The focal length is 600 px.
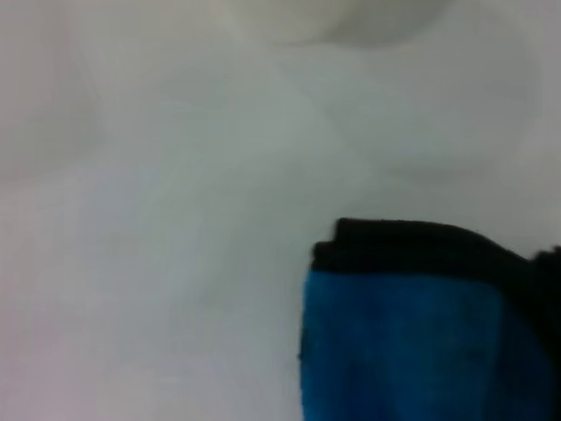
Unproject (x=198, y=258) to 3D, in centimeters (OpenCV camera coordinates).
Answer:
(-3.0, 1.8, 22.0)

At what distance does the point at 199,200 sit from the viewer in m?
0.224

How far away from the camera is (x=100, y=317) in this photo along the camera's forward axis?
217mm

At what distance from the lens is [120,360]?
21.4 cm

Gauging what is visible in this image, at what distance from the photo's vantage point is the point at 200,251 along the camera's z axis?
0.220 meters

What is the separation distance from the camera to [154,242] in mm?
222

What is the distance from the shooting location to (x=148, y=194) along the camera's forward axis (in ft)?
0.739

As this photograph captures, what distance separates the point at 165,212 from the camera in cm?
22.4

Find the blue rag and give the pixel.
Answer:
[415,365]

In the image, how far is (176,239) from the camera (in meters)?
0.222
